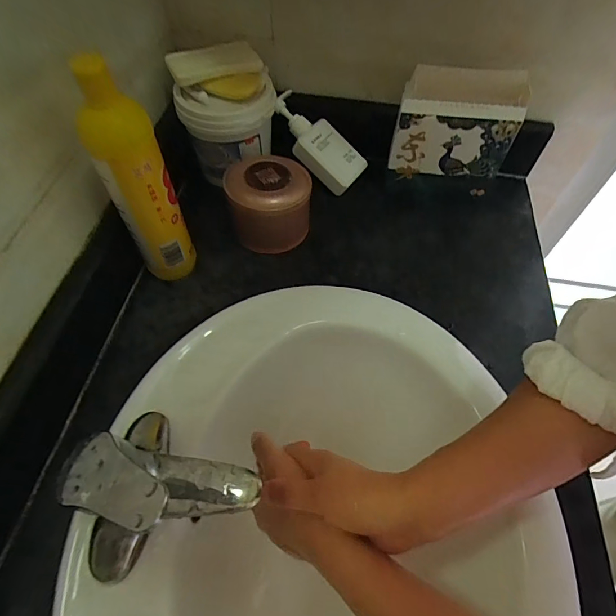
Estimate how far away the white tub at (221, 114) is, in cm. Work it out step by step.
Edges: (169, 53), (220, 187)
True size ≈ 18.7 cm
Size in the image = √((220 − 169)² + (187 − 53)²) = 143 px
Focal length ≈ 390 px
Depth = focal length × true size ÷ size in the image = 390 × 18.7 ÷ 143 = 51.0 cm
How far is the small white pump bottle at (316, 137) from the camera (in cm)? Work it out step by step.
Edges: (276, 101), (356, 179)
True size ≈ 15.5 cm
Size in the image = √((356 − 276)² + (179 − 101)²) = 112 px
Depth = focal length × true size ÷ size in the image = 390 × 15.5 ÷ 112 = 54.0 cm
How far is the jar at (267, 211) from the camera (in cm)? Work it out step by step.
Edges: (269, 155), (269, 254)
True size ≈ 12.2 cm
Size in the image = 254 − 155 = 99 px
Depth = focal length × true size ÷ size in the image = 390 × 12.2 ÷ 99 = 48.1 cm
